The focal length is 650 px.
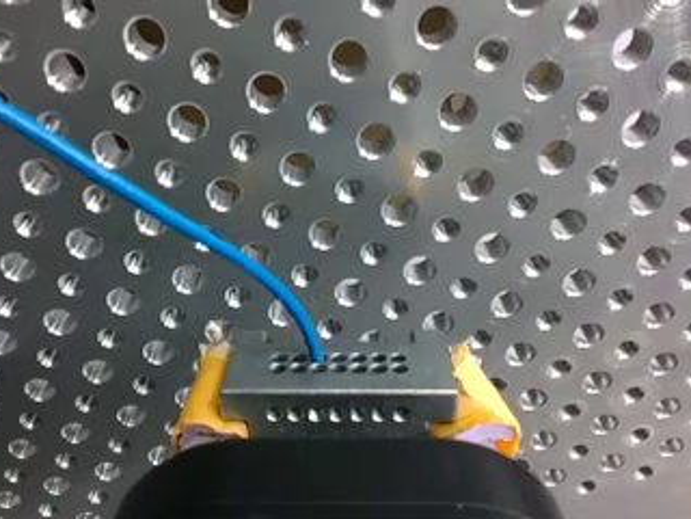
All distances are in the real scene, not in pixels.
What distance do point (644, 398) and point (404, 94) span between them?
129 mm

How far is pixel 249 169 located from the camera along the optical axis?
16.1cm

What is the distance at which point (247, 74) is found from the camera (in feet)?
0.49

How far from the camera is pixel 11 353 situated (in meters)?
0.19

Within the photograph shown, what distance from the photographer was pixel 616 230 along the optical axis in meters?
0.18

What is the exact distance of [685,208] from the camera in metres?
0.18

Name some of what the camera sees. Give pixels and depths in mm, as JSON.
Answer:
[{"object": "connector", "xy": [337, 381], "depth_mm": 112}, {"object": "bench", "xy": [566, 215], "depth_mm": 178}]

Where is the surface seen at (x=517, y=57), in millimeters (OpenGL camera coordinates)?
(39, 45, -150)

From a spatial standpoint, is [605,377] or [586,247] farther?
[605,377]

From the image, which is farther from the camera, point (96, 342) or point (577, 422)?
point (577, 422)

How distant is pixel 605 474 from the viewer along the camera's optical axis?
0.23 m

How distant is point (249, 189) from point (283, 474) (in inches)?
3.80

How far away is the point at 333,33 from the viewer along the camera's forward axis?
14.5 cm

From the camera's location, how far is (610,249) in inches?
7.08

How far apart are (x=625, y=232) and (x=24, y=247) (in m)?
0.16

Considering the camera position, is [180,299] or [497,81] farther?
[180,299]

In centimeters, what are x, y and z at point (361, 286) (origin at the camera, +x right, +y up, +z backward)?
(0.5, -0.8, -18.3)
